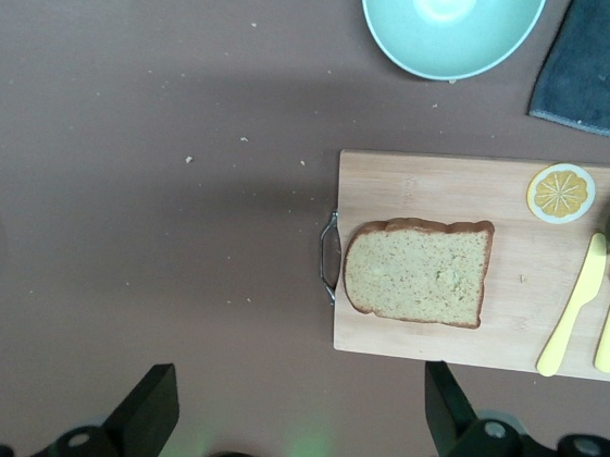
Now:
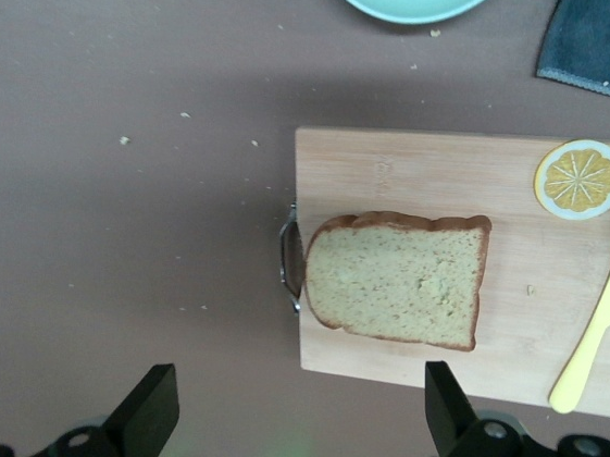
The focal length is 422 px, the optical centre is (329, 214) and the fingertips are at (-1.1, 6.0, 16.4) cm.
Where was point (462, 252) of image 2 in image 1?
[472, 250]
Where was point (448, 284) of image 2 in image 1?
[460, 275]
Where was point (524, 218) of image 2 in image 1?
[518, 222]
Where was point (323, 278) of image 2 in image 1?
[359, 271]
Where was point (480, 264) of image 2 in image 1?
[485, 259]
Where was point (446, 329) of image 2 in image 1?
[457, 311]
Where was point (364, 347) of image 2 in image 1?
[389, 329]
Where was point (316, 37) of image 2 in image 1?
[358, 81]
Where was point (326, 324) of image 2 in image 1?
[360, 310]
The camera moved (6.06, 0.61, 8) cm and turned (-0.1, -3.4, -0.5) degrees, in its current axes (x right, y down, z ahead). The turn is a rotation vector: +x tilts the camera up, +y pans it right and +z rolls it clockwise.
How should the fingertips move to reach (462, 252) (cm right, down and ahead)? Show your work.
Match in image 1: (472, 250)
Lens distortion: small
Corrected for the turn = (472, 250) rotated by (0.1, 3.4, 0.5) degrees = (500, 251)
Disparity in x = 500 - 462 = 38 px
Pixels from centre = 500 - 329 = 171 px
Depth = (focal length * move right - pixels from centre * move ahead) / disparity = (422 * 6.06 - 171 * 8) / 38 = (2557.32 - 1368) / 38 = 1189.32 / 38 = 31.3 cm
Right of the camera = (x - centre x) * depth / focal length = (462 - 329) * 31.3 / 422 = 9.9 cm
Down from the camera = (y - centre y) * depth / focal length = (252 - 214) * 31.3 / 422 = 2.8 cm
Offset = (right, down, depth) - fingertips = (9.9, 2.8, 31.3) - (-1.1, 6.0, 16.4) = (11.0, -3.2, 14.9) cm
If I closed now, would that point be between the fingertips? no
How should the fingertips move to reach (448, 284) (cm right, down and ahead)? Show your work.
Match in image 1: (460, 275)
Lens distortion: small
Corrected for the turn = (460, 275) rotated by (0.1, 3.4, 0.5) degrees = (487, 277)
Disparity in x = 487 - 448 = 39 px
Pixels from centre = 487 - 329 = 158 px
Depth = (focal length * move right - pixels from centre * move ahead) / disparity = (422 * 6.06 - 158 * 8) / 39 = (2557.32 - 1264) / 39 = 1293.32 / 39 = 33.2 cm
Right of the camera = (x - centre x) * depth / focal length = (448 - 329) * 33.2 / 422 = 9.4 cm
Down from the camera = (y - centre y) * depth / focal length = (284 - 214) * 33.2 / 422 = 5.5 cm
Offset = (right, down, depth) - fingertips = (9.4, 5.5, 33.2) - (-1.1, 6.0, 16.4) = (10.5, -0.5, 16.8) cm
If I closed now, would that point be between the fingertips? no
